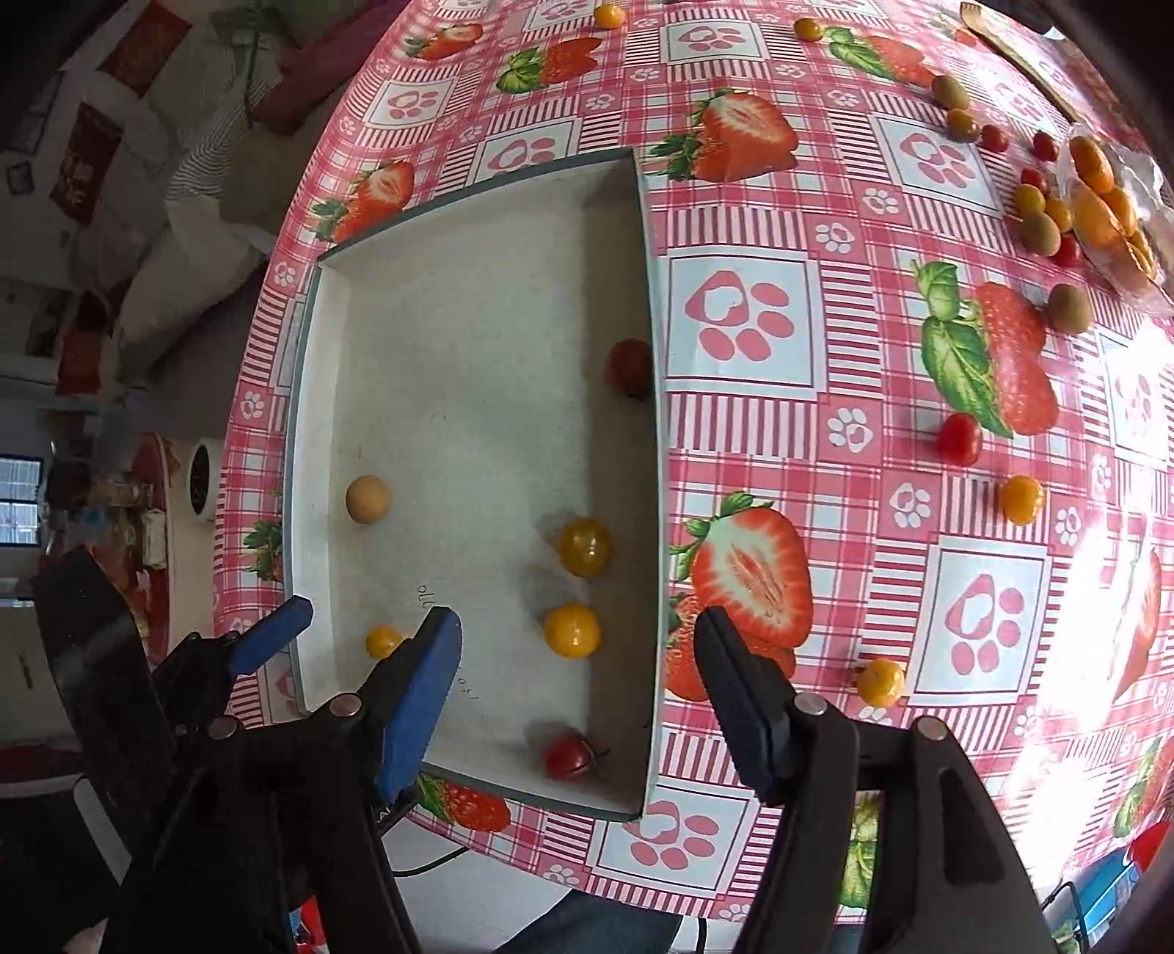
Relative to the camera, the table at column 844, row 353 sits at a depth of 6 inches.
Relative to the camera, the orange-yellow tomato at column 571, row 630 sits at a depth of 7 inches.
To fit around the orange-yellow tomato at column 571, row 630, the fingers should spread 1 inch.
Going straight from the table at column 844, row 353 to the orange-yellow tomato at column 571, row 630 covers 6 inches.
